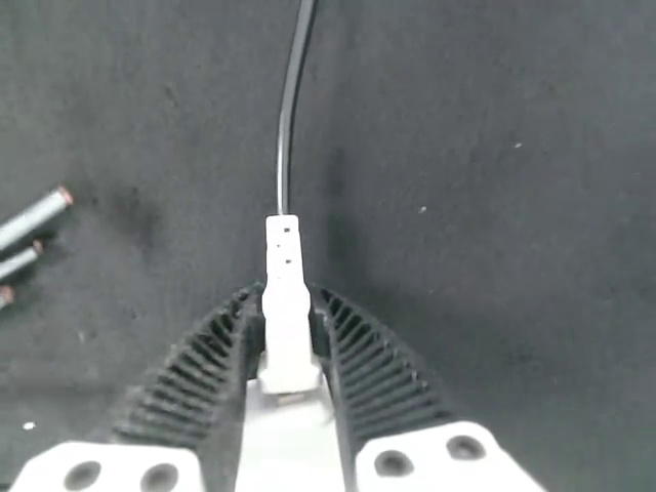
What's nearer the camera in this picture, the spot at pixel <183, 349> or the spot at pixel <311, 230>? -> The spot at pixel <183, 349>
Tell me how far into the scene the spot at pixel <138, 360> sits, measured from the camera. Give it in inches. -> 5.6 inches
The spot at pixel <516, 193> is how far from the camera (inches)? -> 5.8 inches
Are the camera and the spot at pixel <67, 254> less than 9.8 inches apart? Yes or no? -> Yes
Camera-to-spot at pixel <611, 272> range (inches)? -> 6.2 inches
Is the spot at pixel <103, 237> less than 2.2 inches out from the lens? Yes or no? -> No
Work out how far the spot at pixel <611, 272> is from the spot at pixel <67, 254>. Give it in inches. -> 6.8 inches
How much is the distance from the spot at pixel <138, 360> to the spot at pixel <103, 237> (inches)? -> 1.5 inches
